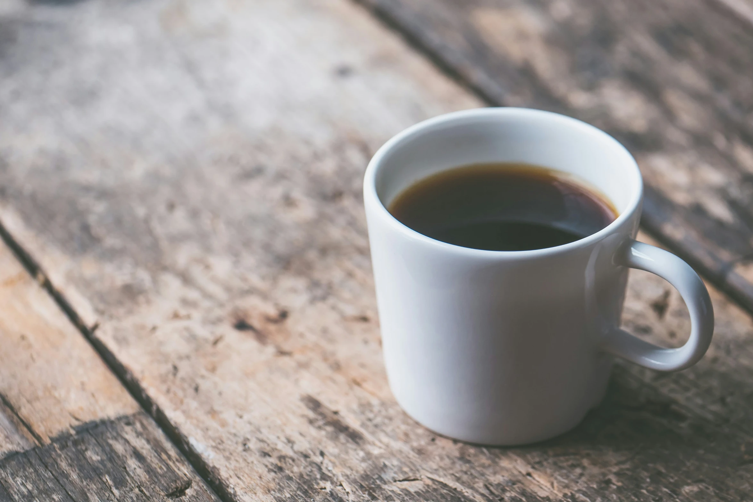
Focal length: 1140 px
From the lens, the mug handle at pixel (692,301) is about 0.34 m away.
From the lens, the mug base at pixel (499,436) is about 0.37 m away.
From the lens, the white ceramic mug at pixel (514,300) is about 0.34 m away.
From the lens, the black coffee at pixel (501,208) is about 0.39 m away.
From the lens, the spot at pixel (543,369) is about 0.36 m away.
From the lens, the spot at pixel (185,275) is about 0.44 m away.
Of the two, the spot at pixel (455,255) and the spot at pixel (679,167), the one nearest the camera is the spot at pixel (455,255).
